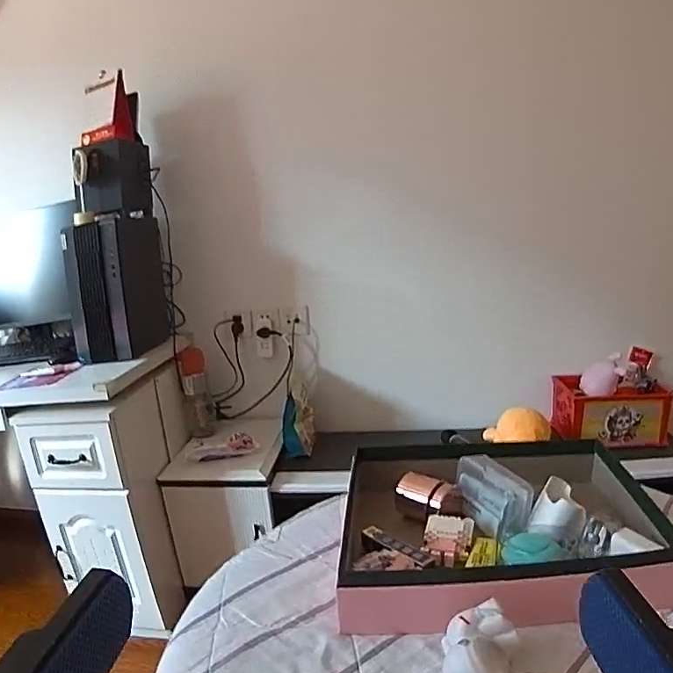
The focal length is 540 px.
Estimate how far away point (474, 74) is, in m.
1.30
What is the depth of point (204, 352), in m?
1.58
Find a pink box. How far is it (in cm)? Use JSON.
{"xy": [537, 593], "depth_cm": 36.5}
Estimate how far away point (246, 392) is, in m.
1.61
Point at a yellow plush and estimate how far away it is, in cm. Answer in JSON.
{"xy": [522, 423], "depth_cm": 133.3}
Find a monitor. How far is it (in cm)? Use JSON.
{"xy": [10, 276], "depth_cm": 139.4}
